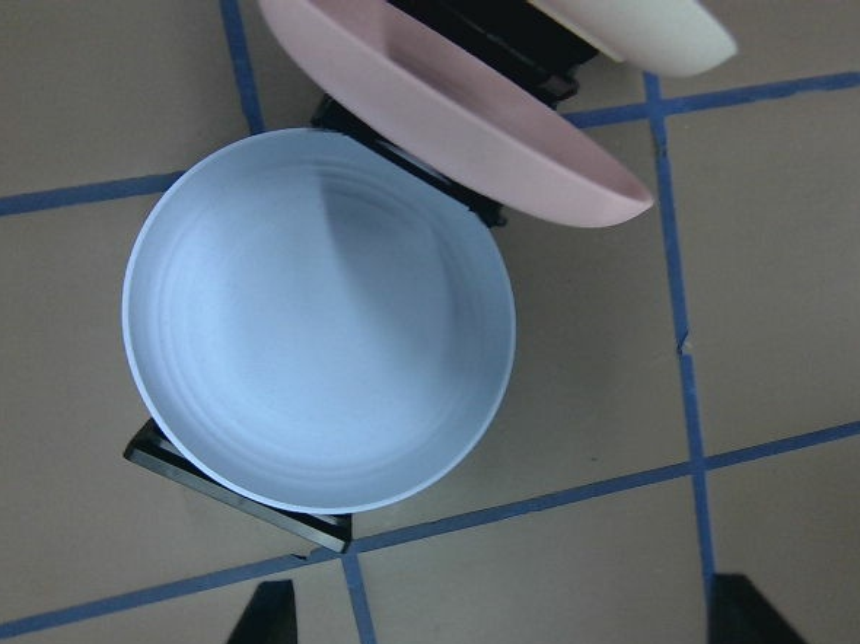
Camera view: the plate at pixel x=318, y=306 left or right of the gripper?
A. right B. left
B.
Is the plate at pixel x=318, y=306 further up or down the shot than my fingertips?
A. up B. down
A.
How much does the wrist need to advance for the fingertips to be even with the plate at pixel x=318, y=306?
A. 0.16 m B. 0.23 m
B.
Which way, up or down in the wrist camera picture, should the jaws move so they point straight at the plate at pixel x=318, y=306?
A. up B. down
A.
